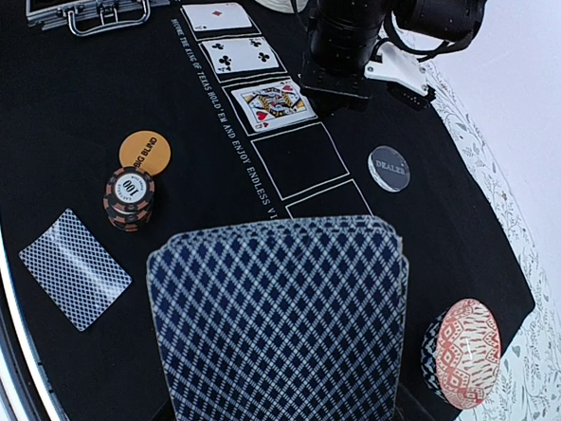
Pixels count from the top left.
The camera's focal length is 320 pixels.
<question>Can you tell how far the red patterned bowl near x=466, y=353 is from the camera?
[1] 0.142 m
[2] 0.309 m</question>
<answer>[2]</answer>
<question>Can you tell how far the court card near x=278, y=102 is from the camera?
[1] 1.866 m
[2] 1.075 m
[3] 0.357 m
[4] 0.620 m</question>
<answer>[3]</answer>
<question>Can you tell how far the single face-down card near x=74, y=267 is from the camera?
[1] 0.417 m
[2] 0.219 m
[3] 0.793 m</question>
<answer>[2]</answer>
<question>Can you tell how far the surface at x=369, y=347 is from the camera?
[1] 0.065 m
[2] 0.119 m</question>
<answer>[1]</answer>
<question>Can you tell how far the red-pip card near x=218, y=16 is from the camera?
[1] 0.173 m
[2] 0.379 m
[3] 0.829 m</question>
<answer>[2]</answer>
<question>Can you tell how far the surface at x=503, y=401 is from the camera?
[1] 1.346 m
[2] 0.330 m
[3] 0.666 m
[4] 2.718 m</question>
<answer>[2]</answer>
